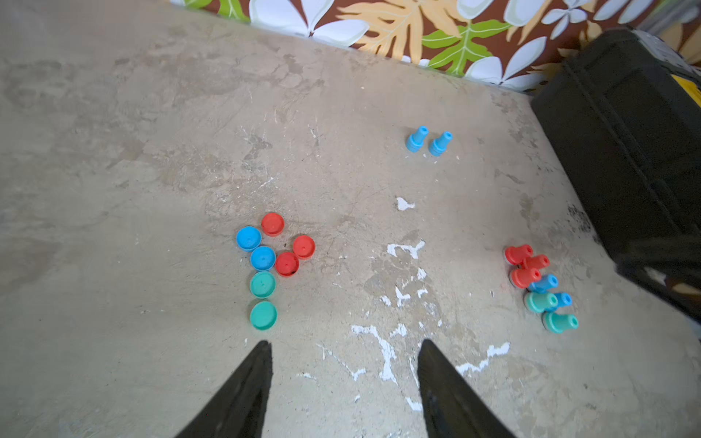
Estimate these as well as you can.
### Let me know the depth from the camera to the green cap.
24.9 cm.

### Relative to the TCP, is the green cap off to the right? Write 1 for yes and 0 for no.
0

